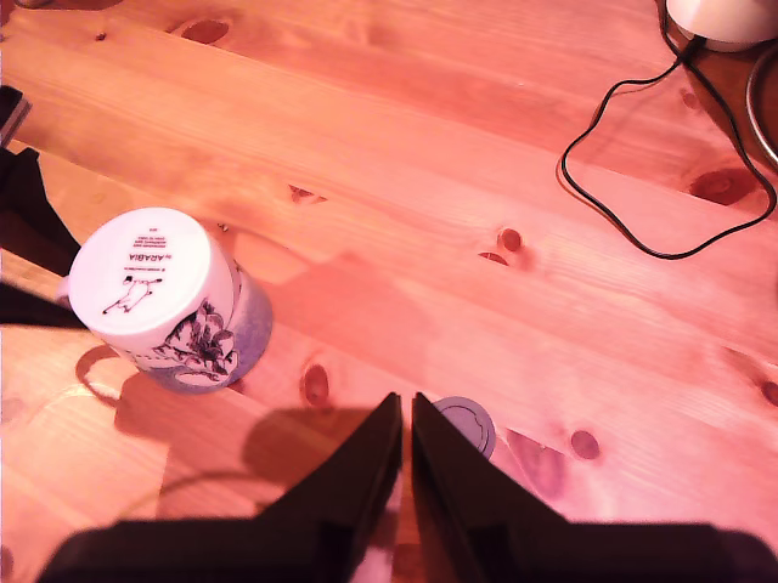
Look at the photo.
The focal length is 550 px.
Give me the width of the cup at (154, 288), please.
[A] 11 mm [B] 20 mm [C] 37 mm [D] 69 mm
-> D
Check the length of the cup at (154, 288).
[A] 77 mm [B] 109 mm [C] 55 mm
-> B
At what distance from the camera does the cup at (154, 288) appear?
[A] 267 mm [B] 447 mm
-> A
